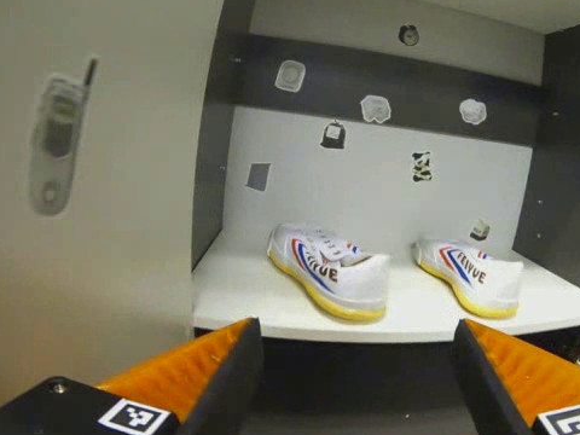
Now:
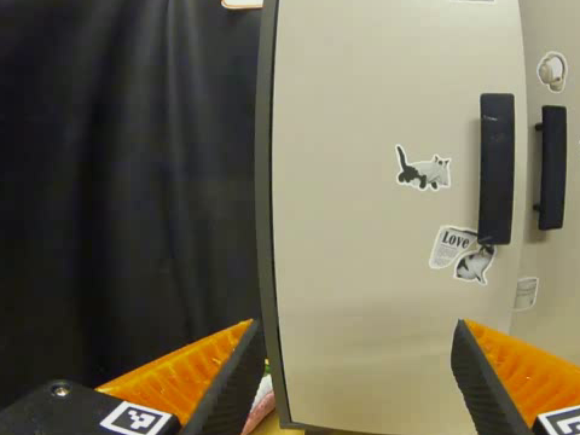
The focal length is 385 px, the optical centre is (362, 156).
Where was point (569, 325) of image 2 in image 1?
hidden
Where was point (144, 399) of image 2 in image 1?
on the gripper
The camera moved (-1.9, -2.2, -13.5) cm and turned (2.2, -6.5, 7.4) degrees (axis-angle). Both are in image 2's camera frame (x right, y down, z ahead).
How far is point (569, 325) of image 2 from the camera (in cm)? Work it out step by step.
Match in image 1: hidden, so can't triangulate
Depth by eye ≈ 39.8 cm
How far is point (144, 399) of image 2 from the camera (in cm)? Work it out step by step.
Match in image 1: it moves with the camera, so can't triangulate
Depth by eye ≈ 7.5 cm
